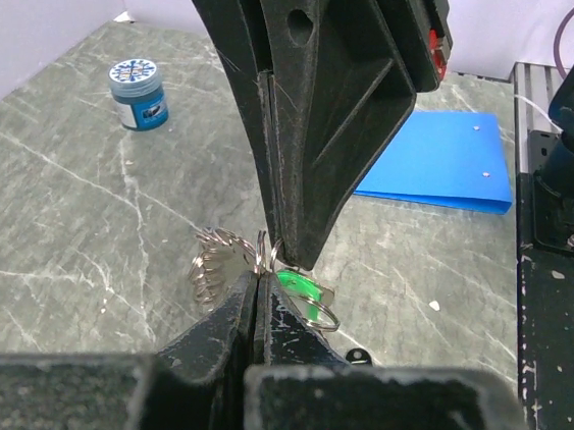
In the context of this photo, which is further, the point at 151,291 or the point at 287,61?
the point at 151,291

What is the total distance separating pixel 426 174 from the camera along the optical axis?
0.508 metres

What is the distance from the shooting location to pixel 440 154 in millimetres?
529

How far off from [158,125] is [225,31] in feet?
1.568

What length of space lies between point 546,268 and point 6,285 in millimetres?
528

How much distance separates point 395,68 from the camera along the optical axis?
0.520 feet

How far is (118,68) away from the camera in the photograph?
0.556 metres

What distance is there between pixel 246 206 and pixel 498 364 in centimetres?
28.9

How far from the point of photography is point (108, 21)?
2.659ft

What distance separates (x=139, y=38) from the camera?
76.3 centimetres

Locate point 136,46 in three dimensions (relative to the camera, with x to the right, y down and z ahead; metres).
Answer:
(-0.256, -0.285, 0.744)

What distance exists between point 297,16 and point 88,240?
400 mm

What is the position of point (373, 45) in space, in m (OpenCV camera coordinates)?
(0.029, -0.057, 0.151)

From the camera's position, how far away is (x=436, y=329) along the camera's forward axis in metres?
0.390

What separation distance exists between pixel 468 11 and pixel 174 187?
0.516 m

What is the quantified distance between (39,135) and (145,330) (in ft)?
1.145

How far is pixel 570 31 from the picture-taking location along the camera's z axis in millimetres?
650

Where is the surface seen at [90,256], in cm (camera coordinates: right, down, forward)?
(-20.0, 4.2, 44.2)

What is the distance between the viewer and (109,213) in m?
0.482

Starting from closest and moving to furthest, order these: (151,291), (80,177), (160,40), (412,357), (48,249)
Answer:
(412,357), (151,291), (48,249), (80,177), (160,40)

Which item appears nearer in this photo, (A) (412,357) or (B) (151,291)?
(A) (412,357)

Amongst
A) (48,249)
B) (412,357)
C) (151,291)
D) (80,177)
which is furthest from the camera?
(80,177)

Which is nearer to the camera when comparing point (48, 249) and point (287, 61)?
point (287, 61)
